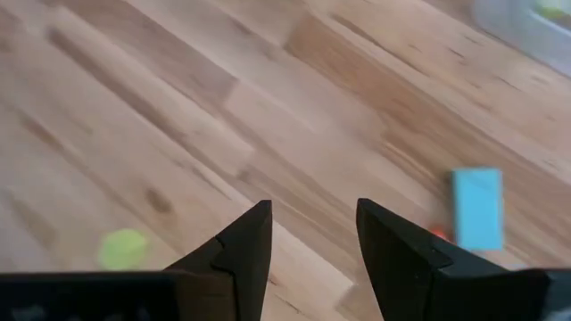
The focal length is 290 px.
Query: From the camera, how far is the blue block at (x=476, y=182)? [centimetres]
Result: 21.5 centimetres.
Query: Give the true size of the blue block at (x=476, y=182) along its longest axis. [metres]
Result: 0.062 metres.
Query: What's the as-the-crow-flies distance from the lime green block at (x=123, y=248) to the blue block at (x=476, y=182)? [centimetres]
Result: 35.1 centimetres.
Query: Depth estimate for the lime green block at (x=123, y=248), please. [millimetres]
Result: 318 millimetres.
